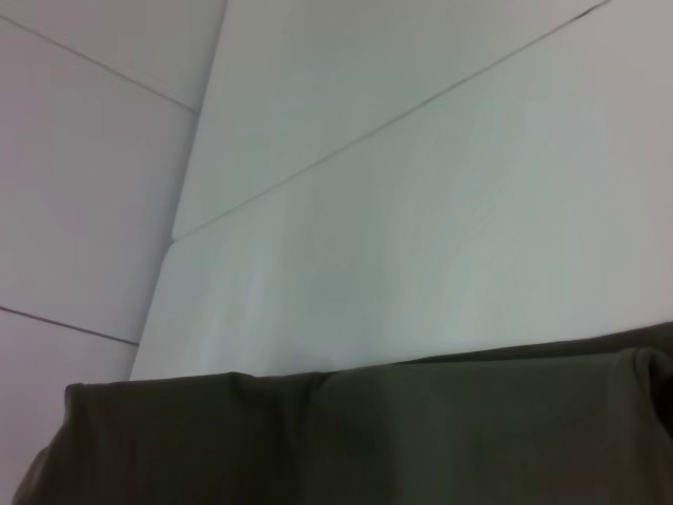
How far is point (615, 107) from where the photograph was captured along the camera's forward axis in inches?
14.44

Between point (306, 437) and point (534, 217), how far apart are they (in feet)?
0.70

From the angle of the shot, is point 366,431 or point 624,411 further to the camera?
point 366,431

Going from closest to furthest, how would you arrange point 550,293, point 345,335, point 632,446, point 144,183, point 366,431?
point 632,446
point 550,293
point 366,431
point 345,335
point 144,183

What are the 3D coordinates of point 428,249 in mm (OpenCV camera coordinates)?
(62, -4, 458)

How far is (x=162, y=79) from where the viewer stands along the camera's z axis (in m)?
1.07

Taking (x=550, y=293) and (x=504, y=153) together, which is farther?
(x=504, y=153)

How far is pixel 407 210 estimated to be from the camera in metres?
0.50

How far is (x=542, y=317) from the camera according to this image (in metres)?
0.36

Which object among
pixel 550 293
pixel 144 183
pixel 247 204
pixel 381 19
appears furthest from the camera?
pixel 144 183

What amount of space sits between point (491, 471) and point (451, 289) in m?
0.13

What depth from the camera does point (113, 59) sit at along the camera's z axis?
3.371 feet

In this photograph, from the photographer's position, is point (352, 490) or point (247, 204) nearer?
point (352, 490)

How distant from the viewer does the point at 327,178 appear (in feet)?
2.05

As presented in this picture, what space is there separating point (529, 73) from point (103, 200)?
0.73 meters

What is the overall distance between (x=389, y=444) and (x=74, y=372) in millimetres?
652

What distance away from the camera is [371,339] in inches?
18.74

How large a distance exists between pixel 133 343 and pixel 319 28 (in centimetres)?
53.5

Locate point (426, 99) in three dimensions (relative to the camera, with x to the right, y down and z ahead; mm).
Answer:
(69, -130, 529)

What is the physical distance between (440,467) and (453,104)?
0.27 m

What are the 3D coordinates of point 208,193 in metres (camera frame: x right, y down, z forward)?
(-0.194, -0.090, 0.920)

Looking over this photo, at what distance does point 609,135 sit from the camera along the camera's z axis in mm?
364

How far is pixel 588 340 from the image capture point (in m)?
0.32
